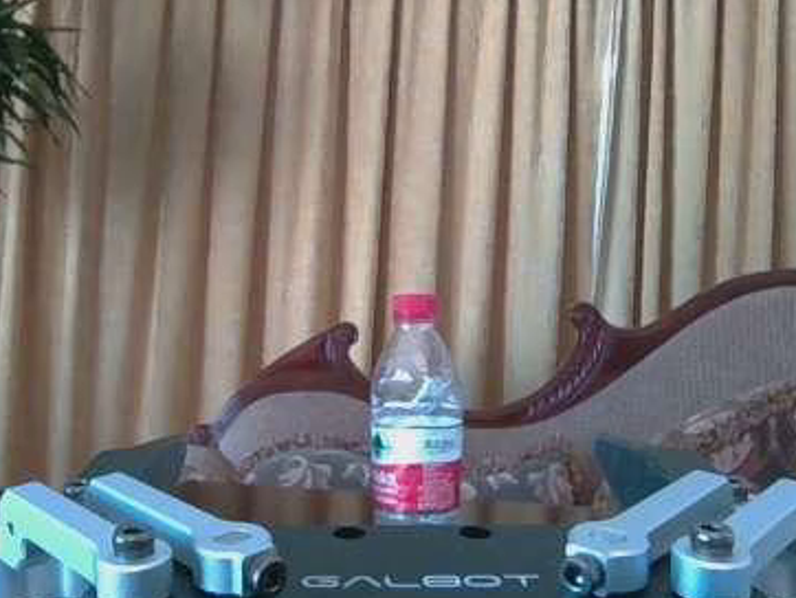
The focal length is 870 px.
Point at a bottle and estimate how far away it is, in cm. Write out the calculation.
Position in the image: (416, 394)
Edges: (372, 408), (462, 408)
Apparent size = 462 - 372 = 90 px
Physical size ≈ 6.2 cm
Distance = focal length · physical size / apparent size = 870 · 6.2 / 90 = 59.9 cm
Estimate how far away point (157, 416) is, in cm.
261.1
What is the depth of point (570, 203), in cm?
255.3
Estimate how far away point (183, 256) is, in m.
2.609
